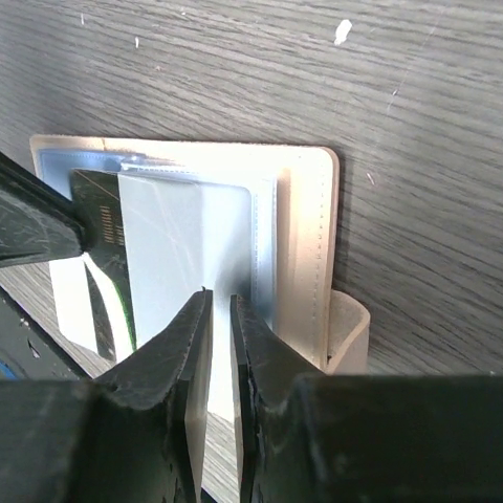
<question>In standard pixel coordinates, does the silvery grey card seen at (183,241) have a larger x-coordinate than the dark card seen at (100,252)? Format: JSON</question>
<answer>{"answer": "yes"}</answer>
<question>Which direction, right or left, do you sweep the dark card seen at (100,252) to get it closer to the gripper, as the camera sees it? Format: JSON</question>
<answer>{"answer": "right"}</answer>
